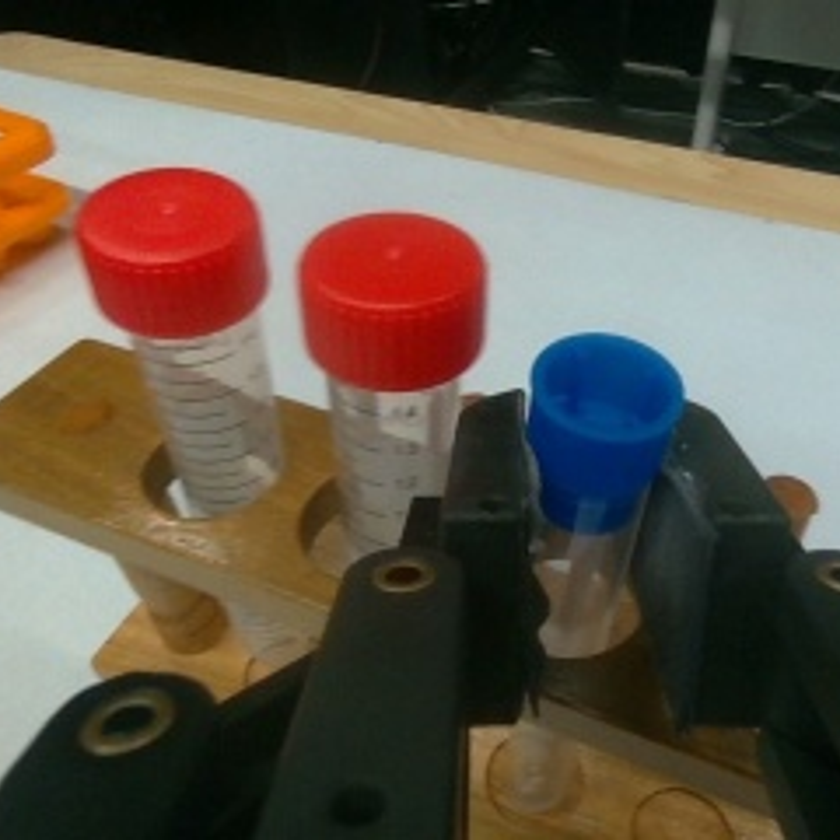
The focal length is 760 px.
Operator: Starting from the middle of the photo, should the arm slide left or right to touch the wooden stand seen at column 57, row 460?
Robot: Left
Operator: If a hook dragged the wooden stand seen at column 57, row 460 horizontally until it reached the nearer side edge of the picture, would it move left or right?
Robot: Left
